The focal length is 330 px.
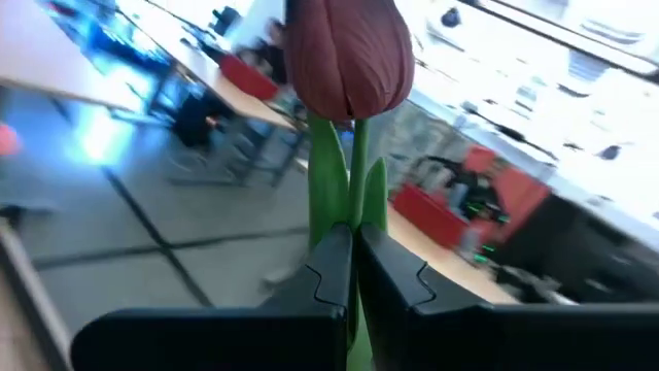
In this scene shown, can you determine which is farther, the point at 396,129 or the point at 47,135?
the point at 396,129

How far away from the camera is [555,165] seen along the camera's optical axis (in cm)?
353.1

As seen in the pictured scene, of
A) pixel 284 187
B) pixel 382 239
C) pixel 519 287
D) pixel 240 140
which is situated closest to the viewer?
pixel 382 239

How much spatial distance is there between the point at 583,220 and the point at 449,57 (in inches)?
103.18

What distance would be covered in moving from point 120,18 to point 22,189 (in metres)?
3.163

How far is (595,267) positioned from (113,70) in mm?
5245

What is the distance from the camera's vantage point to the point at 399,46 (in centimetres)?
9.3

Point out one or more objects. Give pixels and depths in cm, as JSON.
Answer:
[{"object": "maroon tulip", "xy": [348, 57], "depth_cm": 9.0}]

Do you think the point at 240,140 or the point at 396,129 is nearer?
the point at 240,140

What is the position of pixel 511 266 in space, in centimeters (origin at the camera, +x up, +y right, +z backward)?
(-67.0, 146.3, -264.6)

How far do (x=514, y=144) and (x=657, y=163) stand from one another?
47.91 inches

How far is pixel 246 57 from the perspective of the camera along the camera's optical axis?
11.725 feet

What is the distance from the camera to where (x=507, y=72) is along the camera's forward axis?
12.666 ft

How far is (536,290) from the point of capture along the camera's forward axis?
8.085 ft

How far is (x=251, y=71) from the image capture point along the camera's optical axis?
3.142 m

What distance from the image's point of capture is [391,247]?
0.278ft

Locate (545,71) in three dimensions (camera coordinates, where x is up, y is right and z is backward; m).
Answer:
(1.215, 2.396, -3.645)

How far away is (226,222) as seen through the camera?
8.979 feet
